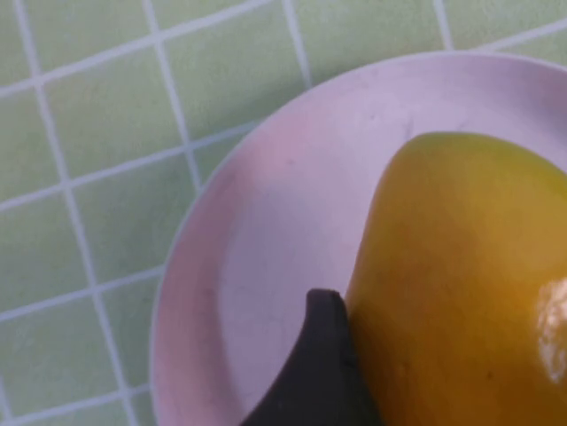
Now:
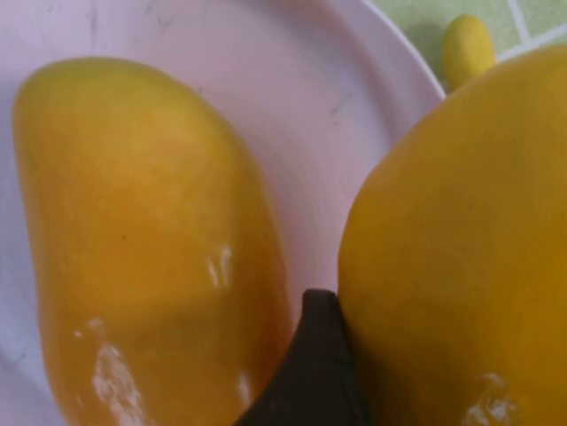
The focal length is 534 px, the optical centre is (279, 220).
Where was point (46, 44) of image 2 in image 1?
[344, 139]
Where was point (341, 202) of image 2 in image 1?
out of view
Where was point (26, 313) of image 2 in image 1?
[263, 375]
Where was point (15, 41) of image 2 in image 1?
[320, 133]
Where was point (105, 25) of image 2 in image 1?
[400, 129]
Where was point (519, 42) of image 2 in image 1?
out of view
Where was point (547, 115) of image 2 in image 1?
out of view
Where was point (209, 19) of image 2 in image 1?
[497, 137]
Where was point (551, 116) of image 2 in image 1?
out of view
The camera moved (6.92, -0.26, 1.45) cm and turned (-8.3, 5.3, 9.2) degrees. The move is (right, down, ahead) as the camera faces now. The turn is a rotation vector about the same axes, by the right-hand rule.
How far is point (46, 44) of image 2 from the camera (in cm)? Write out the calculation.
Same point in image 1: (344, 139)
Lens distortion: small
With the camera's turn undone = (344, 139) rotated by (8.3, -5.3, -9.2) degrees = (275, 53)
Disparity in x = 275 - 46 = 229 px
Pixels from centre = 275 - 279 = -4 px
Depth = (focal length × move right - pixels from centre × move ahead) / disparity = (534 × 6.92 - (-4) × 1.45) / 229 = (3695.28 - (-5.8)) / 229 = 3701.08 / 229 = 16.2 cm
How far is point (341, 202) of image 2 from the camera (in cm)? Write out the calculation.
Same point in image 1: out of view, so can't triangulate
Estimated depth ≈ 17.2 cm
